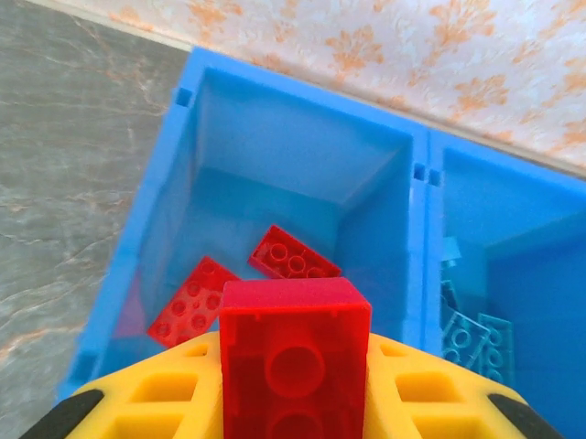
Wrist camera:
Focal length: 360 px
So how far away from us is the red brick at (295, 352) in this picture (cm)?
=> 7.2 centimetres.
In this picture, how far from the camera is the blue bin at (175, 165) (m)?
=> 0.187 metres.
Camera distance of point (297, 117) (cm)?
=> 22.5 centimetres.
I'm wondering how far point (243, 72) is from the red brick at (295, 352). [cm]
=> 17.6 centimetres.
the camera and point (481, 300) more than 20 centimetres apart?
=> Yes.
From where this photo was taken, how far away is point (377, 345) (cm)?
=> 8.4 centimetres.
